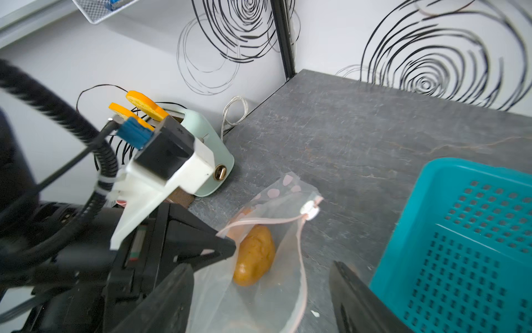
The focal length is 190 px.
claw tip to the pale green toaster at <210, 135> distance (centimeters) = 34.4
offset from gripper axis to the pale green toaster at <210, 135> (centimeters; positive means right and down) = -11.2, 3.8
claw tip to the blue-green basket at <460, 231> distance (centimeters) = 33.9
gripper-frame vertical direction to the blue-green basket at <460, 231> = down
